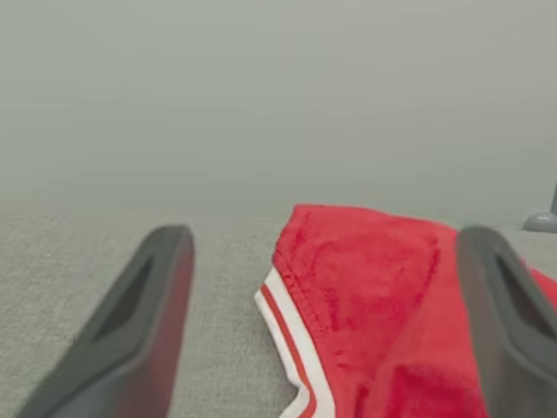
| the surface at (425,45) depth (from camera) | 64.7 centimeters |
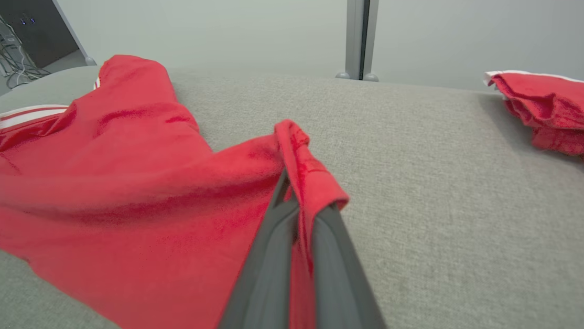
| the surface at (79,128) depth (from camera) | 27.9 centimeters |
